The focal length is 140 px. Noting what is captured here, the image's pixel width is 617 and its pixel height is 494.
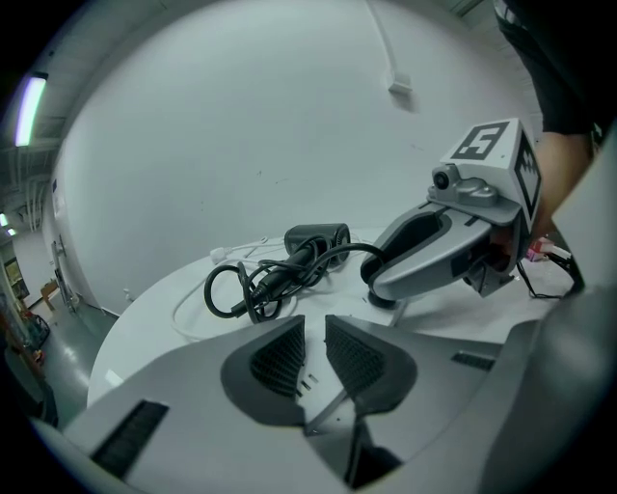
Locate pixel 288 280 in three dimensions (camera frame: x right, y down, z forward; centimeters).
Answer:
(-2.5, 4.0, 16.7)

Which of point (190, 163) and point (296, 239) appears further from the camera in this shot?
point (190, 163)

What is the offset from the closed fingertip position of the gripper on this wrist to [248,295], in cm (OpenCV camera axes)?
(-7.0, -0.4, 2.5)

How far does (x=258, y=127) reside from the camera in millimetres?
394

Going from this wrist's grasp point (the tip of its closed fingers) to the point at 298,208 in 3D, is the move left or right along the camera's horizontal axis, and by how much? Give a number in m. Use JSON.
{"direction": "left", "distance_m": 0.049}

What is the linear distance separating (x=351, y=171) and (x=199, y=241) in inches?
25.92

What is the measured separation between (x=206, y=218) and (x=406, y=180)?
30.93 inches

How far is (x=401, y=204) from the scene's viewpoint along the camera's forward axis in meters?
0.497

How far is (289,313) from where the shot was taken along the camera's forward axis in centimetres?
15.6

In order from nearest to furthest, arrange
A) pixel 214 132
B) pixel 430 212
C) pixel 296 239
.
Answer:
1. pixel 430 212
2. pixel 296 239
3. pixel 214 132

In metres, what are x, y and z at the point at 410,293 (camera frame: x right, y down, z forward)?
(0.074, 0.035, 0.092)

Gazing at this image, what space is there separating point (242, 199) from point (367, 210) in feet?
1.492

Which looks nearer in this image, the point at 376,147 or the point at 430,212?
the point at 430,212

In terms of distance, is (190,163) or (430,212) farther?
(190,163)

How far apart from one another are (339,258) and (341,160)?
14.71 inches

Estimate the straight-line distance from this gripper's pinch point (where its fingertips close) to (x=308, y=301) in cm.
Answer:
6.3

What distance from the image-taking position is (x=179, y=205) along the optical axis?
1.539ft

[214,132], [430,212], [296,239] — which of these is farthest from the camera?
[214,132]

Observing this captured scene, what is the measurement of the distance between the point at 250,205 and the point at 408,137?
0.645 meters

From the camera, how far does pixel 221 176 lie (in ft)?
1.457

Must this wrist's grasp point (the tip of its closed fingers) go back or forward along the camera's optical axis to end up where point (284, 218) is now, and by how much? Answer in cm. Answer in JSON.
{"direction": "forward", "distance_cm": 39.6}

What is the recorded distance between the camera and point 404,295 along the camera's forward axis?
0.095 metres

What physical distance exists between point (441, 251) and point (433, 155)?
66.6cm

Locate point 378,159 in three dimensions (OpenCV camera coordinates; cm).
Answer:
(24.1, -30.7, 44.2)

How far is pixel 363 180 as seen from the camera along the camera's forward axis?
469 millimetres

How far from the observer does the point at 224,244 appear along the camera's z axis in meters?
0.533

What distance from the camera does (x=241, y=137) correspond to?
1.318ft
